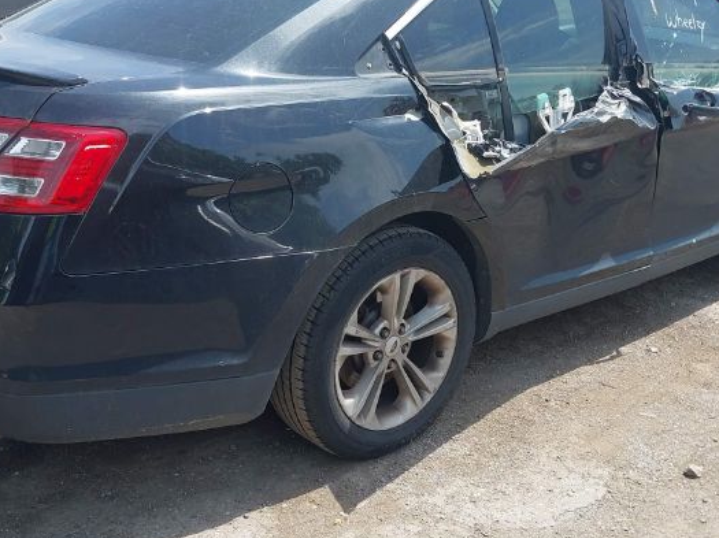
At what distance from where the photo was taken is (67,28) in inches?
133

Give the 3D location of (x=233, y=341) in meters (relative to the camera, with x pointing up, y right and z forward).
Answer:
(-0.20, -0.35, 2.80)

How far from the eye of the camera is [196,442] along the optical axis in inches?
133

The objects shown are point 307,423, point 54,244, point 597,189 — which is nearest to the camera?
point 54,244

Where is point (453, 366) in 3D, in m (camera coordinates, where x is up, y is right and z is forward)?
(-0.34, 0.33, 3.48)

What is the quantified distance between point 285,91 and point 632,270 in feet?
6.18

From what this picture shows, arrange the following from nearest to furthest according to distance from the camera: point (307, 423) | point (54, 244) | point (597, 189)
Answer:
1. point (54, 244)
2. point (307, 423)
3. point (597, 189)

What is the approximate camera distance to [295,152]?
9.21ft

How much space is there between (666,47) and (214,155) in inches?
91.4

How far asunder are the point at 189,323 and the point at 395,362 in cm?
81

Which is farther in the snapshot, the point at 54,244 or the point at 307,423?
the point at 307,423

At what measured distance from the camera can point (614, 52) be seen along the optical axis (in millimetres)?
3890

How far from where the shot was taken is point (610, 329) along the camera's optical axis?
14.7 ft

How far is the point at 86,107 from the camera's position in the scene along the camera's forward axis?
255 cm

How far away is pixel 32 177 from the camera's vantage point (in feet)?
8.20

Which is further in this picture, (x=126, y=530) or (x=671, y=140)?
(x=671, y=140)

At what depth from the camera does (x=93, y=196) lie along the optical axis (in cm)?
252

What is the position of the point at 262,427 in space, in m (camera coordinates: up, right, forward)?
(-0.55, -0.34, 3.49)

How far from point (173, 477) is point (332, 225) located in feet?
3.26

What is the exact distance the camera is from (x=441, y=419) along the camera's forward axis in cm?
363

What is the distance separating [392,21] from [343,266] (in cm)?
83

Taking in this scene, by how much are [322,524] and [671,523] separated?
3.48 feet
